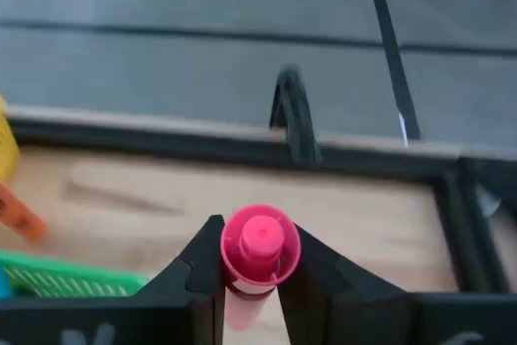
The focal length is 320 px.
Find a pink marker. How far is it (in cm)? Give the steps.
Location: (259, 236)
Endpoints: (228, 268), (297, 264)
Apparent span = √((297 - 228)² + (268 - 264)²) = 69 px
True span ≈ 1.7 cm
Depth = focal length × true span / apparent span = 320 × 1.7 / 69 = 7.9 cm
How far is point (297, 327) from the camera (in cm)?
7.8
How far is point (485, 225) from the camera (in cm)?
22.0
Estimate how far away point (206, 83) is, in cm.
155.9
